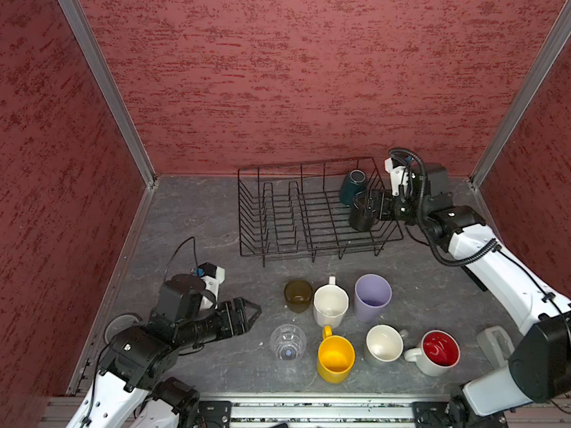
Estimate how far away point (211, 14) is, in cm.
84.5
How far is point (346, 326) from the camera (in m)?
0.896
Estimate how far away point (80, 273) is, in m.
0.880
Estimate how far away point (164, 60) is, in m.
0.940
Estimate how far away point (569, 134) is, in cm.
85.9
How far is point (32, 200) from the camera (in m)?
0.719
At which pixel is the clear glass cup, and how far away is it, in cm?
(288, 342), 85.7 cm
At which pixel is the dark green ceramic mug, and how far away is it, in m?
(356, 182), 1.050 m
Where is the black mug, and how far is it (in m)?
(364, 222), 1.057 m
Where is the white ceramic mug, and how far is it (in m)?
(331, 301), 0.883 m
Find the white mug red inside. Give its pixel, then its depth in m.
(440, 350), 0.838 m
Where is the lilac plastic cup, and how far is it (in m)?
(372, 292), 0.851 m
